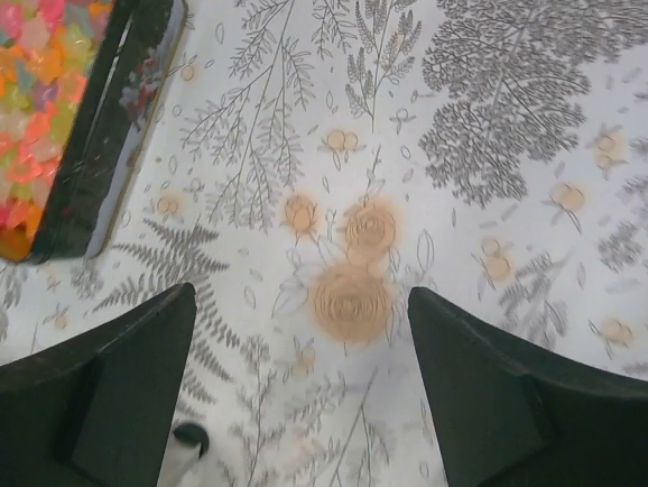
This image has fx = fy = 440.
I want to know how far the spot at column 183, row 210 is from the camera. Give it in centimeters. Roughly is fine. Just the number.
26

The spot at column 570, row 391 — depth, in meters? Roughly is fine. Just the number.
0.06

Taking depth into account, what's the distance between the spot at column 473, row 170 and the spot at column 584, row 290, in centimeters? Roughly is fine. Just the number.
8

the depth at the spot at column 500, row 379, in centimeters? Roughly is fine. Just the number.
8

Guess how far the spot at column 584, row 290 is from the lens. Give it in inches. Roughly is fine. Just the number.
9

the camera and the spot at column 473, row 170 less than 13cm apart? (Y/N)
N

